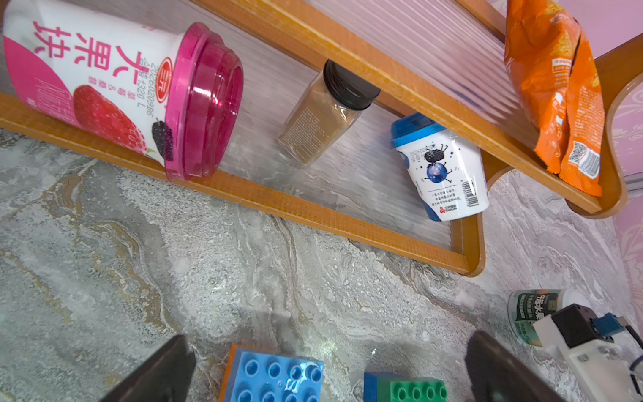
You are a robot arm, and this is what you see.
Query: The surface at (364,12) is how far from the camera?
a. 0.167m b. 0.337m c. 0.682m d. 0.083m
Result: a
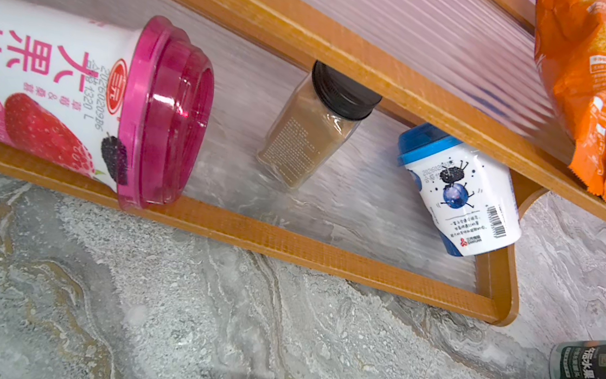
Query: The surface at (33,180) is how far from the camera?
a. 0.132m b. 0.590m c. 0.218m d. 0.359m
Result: c
